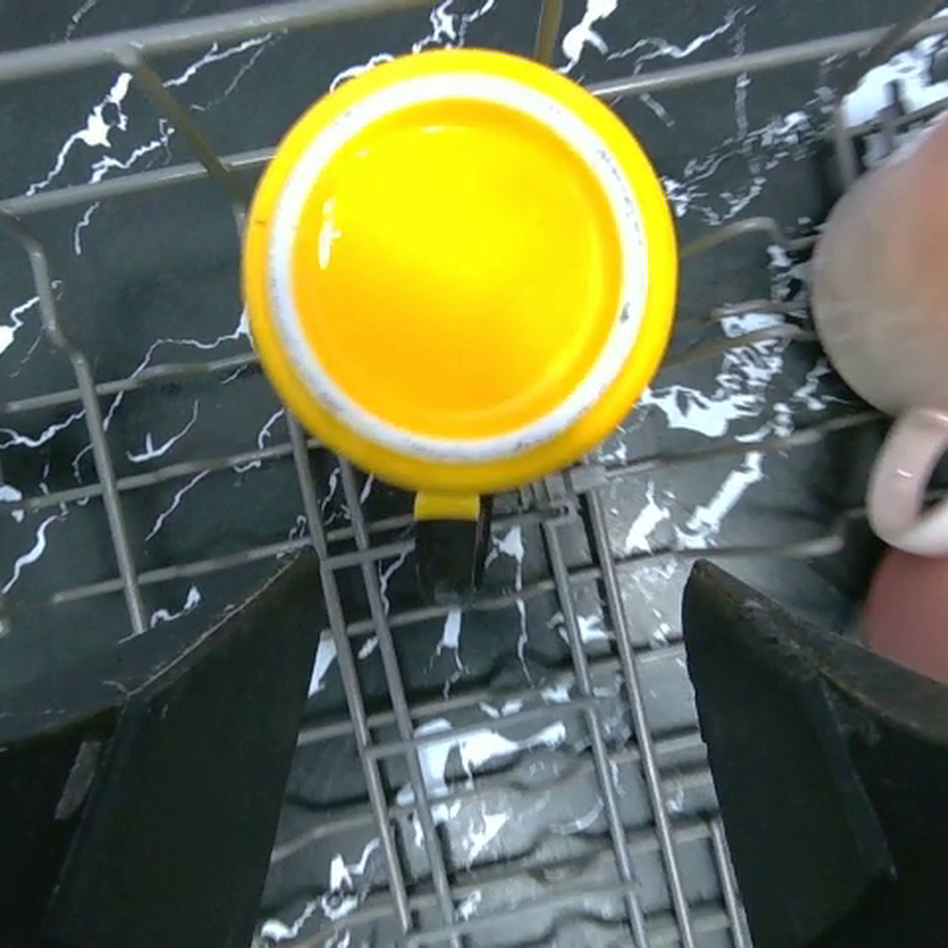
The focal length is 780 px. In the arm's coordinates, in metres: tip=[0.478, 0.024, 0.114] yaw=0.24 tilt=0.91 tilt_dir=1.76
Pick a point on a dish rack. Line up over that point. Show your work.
Dish rack: pixel (388, 868)
Where the gripper would land: (484, 550)
Offset right in the picture ≈ -0.029 m
Offset up in the picture ≈ -0.098 m
Picture right, in the arm's axes = (cos(yaw), sin(yaw)) = (cos(0.24), sin(0.24)) = (0.971, 0.238)
Picture up, in the arm's axes = (-sin(yaw), cos(yaw)) = (-0.238, 0.971)
Move = offset right × picture right + offset up × picture up = -0.029 × (0.971, 0.238) + (-0.098) × (-0.238, 0.971) = (-0.005, -0.102) m
New position = tip + move = (0.478, 0.024) + (-0.005, -0.102) = (0.473, -0.078) m
Distance to move = √((-0.005)² + (-0.102)²) = 0.102 m
Already lined up (within 0.02 m)? 0.102 ≥ 0.02, so no
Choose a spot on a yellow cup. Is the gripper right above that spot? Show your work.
Yellow cup: pixel (463, 236)
Where the gripper would land: (484, 550)
Offset right in the picture ≈ -0.006 m
Offset up in the picture ≈ 0.063 m
Picture right, in the arm's axes = (cos(yaw), sin(yaw)) = (cos(0.24), sin(0.24)) = (0.971, 0.238)
Picture up, in the arm's axes = (-sin(yaw), cos(yaw)) = (-0.238, 0.971)
Move = offset right × picture right + offset up × picture up = -0.006 × (0.971, 0.238) + 0.063 × (-0.238, 0.971) = (-0.021, 0.060) m
New position = tip + move = (0.478, 0.024) + (-0.021, 0.060) = (0.457, 0.084) m
Distance to move = √((-0.021)² + 0.060²) = 0.064 m
Lined up (within 0.02 m)? 0.064 ≥ 0.02, so no
